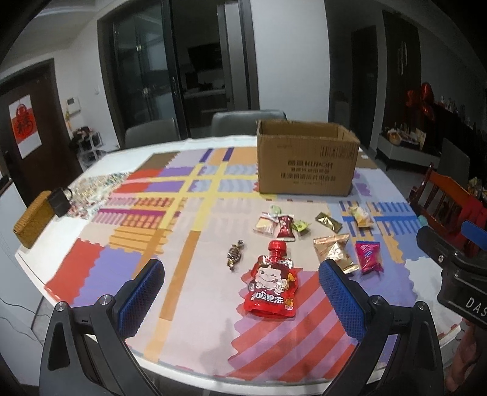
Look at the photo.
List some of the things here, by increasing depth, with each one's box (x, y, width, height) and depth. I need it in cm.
red jelly pouch: [244, 256, 54, 62]; 25.8 cm
red jelly pouch: [355, 241, 29, 33]; 26.8 cm
gold snack packet: [313, 234, 47, 40]; 28.0 cm
brown wrapped candy: [227, 240, 17, 31]; 31.5 cm
gold snack packet: [349, 205, 24, 23]; 33.0 cm
red candy packet: [276, 214, 19, 28]; 34.3 cm
gold snack packet: [315, 212, 27, 21]; 36.3 cm
cardboard box: [257, 120, 103, 76]; 37.9 cm
gray chair: [211, 110, 75, 27]; 84.9 cm
gray chair: [125, 118, 55, 31]; 95.4 cm
woven basket: [388, 132, 14, 14]; 160.2 cm

